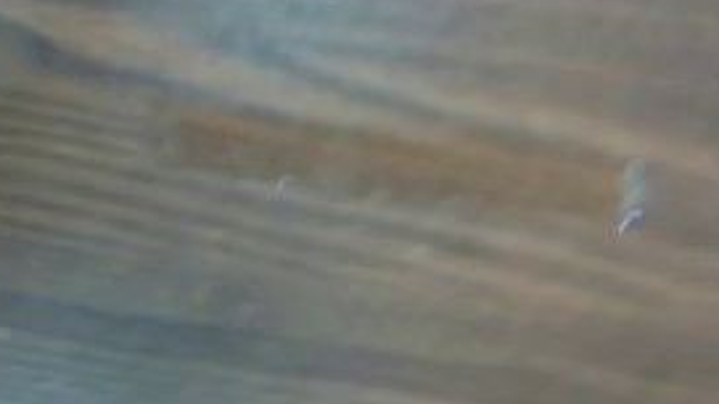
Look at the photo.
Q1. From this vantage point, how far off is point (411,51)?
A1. 22.3 cm.

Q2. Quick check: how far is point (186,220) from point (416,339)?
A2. 7.2 cm.

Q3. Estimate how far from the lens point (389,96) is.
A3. 22.4 cm.

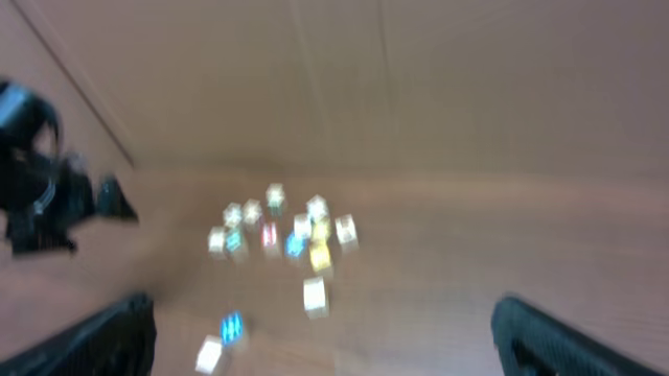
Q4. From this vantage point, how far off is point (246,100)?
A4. 71.8 cm.

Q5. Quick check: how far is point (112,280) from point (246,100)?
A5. 45.1 cm.

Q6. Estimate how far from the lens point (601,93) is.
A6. 47.9 cm.

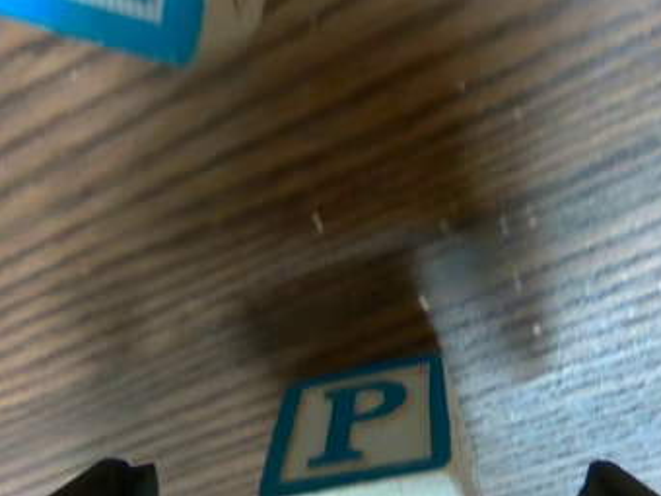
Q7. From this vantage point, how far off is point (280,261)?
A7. 10.7 cm.

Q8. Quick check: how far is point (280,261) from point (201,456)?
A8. 4.8 cm.

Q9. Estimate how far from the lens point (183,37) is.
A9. 6.4 cm.

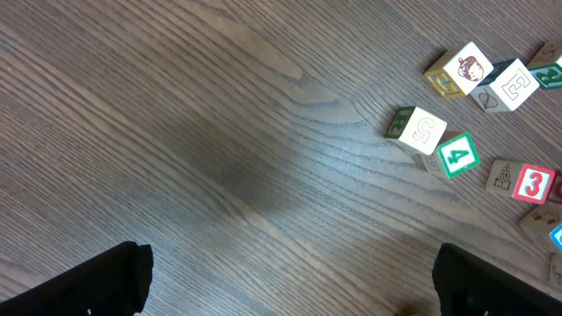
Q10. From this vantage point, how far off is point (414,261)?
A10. 27.1 cm.

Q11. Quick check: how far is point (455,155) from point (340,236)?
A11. 11.9 cm.

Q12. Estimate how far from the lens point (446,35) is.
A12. 25.0 cm.

